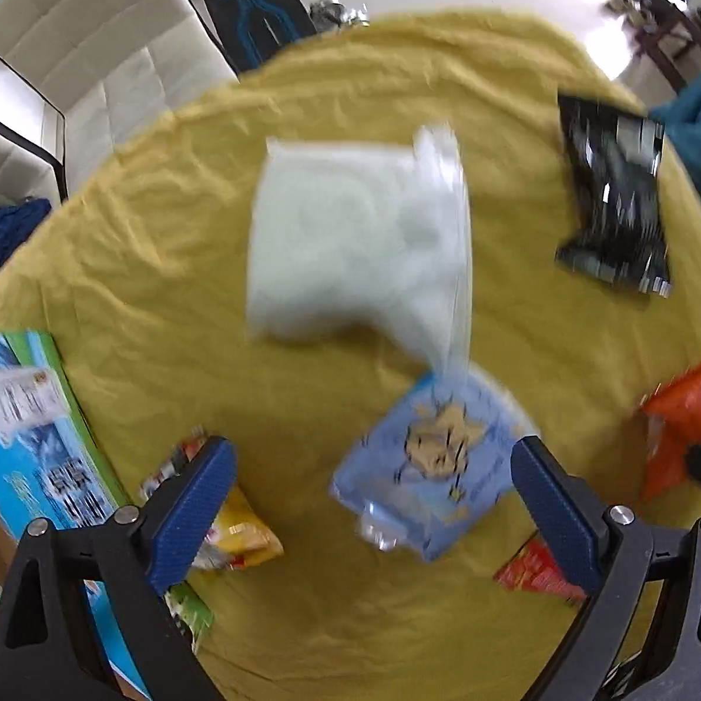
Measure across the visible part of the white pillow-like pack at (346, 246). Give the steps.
Physical size ≈ 9.8 cm
Opposite edges: (249, 244), (470, 249)
Size in the image = √((470 − 249)² + (249 − 244)²) = 221 px
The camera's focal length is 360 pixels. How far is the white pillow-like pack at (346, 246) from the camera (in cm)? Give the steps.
Distance from the camera = focal length × physical size / size in the image = 360 × 9.8 / 221 = 16.0 cm
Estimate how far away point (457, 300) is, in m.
0.15
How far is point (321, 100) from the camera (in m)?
0.18
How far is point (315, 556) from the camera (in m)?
0.19
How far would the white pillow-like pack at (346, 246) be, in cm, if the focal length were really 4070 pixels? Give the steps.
Distance from the camera = focal length × physical size / size in the image = 4070 × 9.8 / 221 = 180.5 cm
